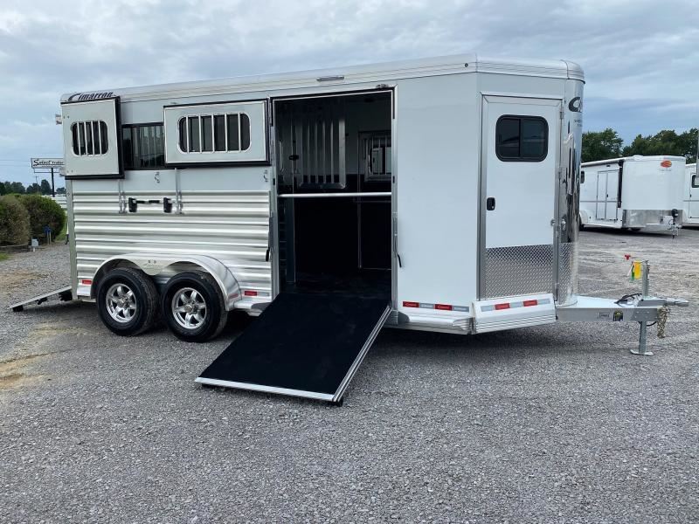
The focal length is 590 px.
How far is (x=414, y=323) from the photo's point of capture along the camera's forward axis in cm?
502

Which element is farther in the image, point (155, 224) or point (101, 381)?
point (155, 224)

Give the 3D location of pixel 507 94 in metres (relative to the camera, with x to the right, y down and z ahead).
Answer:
(1.27, -1.34, 4.74)

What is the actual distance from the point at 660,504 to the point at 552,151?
2926 millimetres

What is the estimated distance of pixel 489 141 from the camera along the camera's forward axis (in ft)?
15.6

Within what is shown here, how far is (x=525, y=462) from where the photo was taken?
10.8 ft

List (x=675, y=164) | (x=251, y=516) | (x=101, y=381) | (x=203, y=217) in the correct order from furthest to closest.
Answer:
(x=675, y=164) → (x=203, y=217) → (x=101, y=381) → (x=251, y=516)

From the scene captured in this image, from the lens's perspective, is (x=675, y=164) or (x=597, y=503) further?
(x=675, y=164)

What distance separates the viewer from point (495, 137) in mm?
4781

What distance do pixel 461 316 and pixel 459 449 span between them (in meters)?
1.58

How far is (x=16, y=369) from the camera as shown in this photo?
512cm

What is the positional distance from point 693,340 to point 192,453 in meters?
5.00

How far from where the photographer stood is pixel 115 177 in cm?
605

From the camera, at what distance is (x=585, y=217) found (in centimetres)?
1880

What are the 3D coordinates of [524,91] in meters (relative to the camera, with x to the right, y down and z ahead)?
(1.42, -1.39, 4.79)

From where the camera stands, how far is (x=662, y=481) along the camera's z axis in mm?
3074

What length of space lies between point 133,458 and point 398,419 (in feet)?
5.43

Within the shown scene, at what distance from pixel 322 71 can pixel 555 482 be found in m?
3.74

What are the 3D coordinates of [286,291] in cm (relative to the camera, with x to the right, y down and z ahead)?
(-63, 29, 586)

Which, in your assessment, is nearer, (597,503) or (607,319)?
(597,503)

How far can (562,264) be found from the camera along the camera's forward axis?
5.05 meters

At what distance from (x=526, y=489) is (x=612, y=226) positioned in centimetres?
1619

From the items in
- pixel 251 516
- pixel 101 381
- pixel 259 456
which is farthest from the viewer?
pixel 101 381
